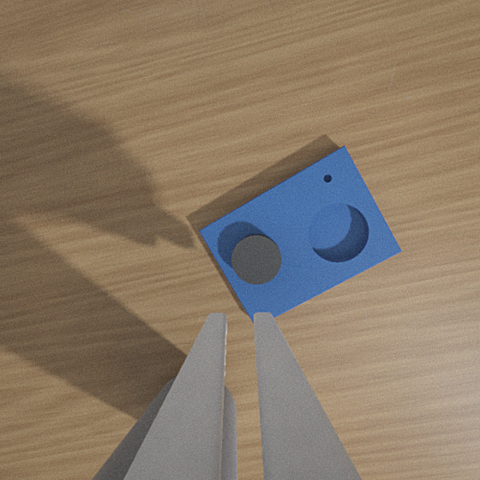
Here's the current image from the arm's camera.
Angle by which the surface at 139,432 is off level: 83 deg
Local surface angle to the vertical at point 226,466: 6 deg
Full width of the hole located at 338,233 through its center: 30 millimetres
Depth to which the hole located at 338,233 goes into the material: 7 millimetres
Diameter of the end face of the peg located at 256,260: 25 millimetres
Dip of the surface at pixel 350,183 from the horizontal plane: 0 deg
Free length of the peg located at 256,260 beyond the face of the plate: 8 millimetres
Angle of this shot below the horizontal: 82 deg
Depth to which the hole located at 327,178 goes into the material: 4 millimetres
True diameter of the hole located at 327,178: 4 millimetres
